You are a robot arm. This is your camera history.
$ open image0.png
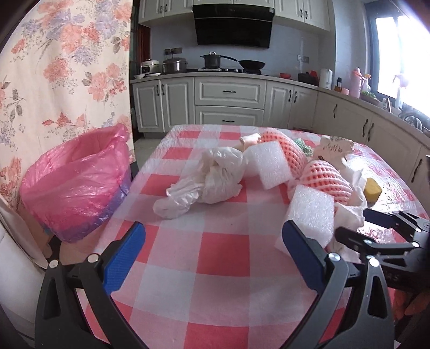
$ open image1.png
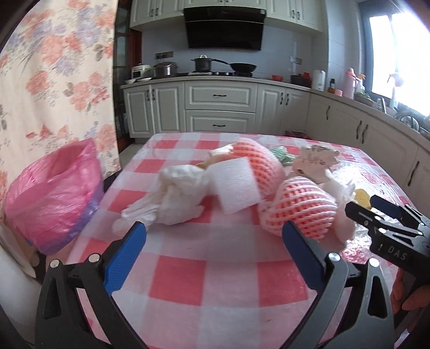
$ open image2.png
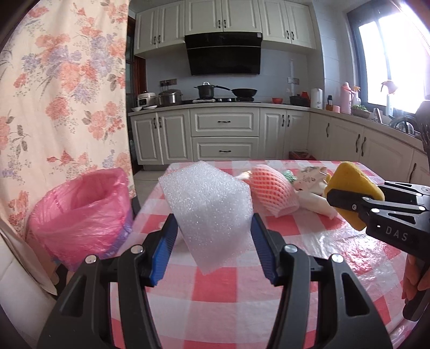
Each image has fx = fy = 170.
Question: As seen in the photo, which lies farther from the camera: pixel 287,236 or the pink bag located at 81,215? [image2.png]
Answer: pixel 287,236

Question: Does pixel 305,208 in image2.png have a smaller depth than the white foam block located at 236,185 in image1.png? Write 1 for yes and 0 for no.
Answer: 0

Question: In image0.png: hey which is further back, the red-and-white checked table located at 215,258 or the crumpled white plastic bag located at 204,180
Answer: crumpled white plastic bag

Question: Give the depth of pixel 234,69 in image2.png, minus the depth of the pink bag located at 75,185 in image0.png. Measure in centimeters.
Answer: 160.6

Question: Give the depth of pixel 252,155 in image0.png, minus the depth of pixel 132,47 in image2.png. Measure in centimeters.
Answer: -135.4

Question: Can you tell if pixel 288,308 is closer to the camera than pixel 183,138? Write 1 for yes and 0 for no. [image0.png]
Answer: 1

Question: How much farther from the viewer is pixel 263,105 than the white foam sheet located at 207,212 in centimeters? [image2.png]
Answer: 143.9

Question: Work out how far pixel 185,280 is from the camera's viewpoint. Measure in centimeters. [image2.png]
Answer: 18.8

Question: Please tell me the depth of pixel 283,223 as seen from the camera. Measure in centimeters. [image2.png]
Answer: 27.8

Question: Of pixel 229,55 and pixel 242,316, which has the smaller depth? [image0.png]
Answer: pixel 242,316

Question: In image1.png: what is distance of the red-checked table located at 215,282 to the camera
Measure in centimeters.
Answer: 14.9

